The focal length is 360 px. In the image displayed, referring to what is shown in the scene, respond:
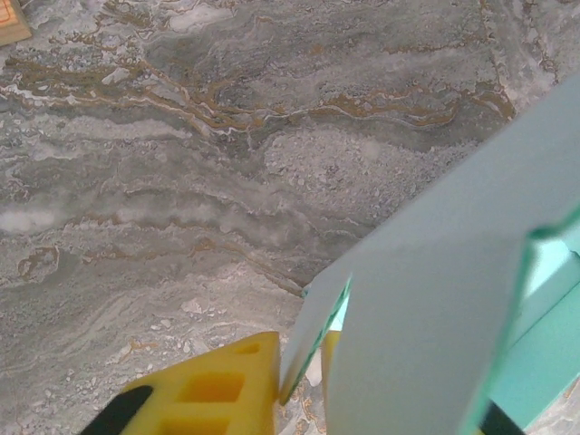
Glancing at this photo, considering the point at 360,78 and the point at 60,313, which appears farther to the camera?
the point at 360,78

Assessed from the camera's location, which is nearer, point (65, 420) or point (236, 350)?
point (236, 350)

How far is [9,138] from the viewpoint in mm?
198

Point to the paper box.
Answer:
[435,300]

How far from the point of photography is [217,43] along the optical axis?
220mm

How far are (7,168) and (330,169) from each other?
0.596ft

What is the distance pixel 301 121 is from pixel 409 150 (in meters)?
0.07

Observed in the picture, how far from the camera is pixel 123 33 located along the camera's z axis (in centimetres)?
21.6

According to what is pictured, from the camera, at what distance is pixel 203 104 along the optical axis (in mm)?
212

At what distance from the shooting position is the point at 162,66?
214 millimetres

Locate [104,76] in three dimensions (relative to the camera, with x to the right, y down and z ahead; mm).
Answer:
(-113, -84, 210)

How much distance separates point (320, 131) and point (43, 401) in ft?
0.68

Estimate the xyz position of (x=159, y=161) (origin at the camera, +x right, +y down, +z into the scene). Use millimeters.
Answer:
(-78, -32, 204)

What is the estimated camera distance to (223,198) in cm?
20.4

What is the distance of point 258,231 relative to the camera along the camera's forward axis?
0.664 feet

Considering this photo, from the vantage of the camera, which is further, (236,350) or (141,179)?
(141,179)

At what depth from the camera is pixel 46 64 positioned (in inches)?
8.17
